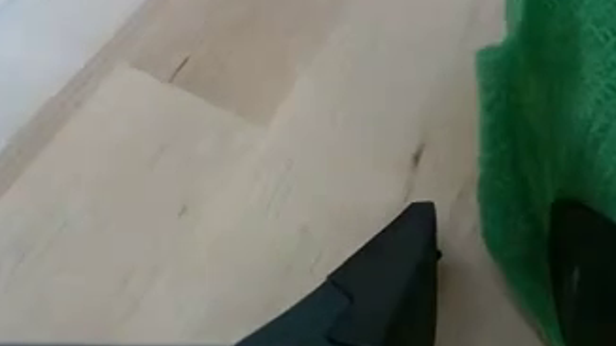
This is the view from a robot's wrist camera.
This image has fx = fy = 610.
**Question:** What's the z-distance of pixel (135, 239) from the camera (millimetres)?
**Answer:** 132 mm

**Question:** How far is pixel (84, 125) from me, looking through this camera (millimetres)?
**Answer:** 148 mm

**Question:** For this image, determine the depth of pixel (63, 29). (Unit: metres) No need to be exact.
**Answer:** 0.16 m

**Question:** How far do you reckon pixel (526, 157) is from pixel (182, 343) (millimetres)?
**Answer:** 71 mm

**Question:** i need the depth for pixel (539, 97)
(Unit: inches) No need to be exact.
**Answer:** 4 in

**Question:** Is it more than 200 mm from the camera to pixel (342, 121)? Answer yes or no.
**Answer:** No

